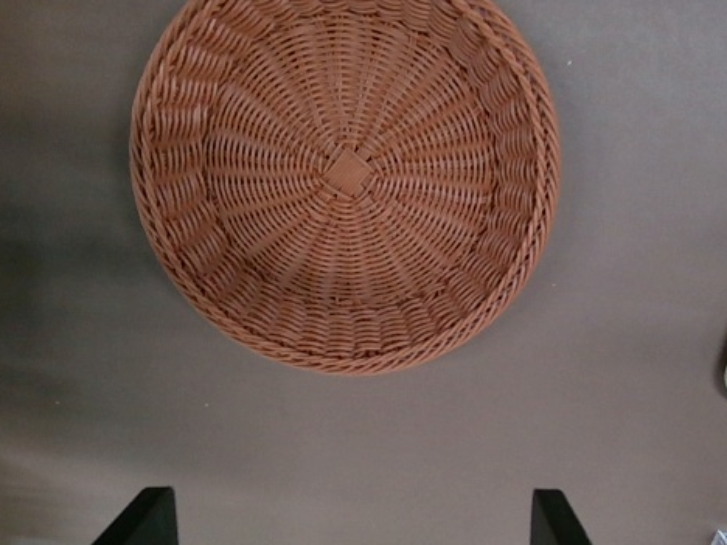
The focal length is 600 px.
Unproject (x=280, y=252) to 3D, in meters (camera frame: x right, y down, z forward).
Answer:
(-0.065, -0.015, 0.483)

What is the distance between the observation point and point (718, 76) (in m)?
0.425

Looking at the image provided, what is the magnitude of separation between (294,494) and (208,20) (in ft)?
1.340

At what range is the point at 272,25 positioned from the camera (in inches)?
16.91

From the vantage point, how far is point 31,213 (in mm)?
500

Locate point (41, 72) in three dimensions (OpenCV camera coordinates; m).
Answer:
(-0.236, -0.147, 0.465)

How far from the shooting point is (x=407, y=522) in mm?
567

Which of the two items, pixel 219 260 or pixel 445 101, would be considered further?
pixel 219 260

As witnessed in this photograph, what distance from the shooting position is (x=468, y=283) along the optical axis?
458mm

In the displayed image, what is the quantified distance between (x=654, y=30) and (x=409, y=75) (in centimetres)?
17.6

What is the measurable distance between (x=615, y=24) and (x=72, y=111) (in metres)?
0.402

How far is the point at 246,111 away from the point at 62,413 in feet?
1.073

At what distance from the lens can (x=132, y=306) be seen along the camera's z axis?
519 millimetres

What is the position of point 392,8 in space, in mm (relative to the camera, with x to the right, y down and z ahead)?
(20, -177, 413)

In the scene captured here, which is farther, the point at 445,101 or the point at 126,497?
the point at 126,497

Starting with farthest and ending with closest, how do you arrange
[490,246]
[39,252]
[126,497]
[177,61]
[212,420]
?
[126,497]
[212,420]
[39,252]
[490,246]
[177,61]

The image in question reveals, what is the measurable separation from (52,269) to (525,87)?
40.0 cm

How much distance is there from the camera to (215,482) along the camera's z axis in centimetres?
56.9

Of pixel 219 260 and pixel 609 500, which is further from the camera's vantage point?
pixel 609 500

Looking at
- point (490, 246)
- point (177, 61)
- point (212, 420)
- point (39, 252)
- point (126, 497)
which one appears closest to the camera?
point (177, 61)

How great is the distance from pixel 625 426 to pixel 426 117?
32.1 centimetres

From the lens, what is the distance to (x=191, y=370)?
1.749ft

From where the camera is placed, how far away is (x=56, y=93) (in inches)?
18.47
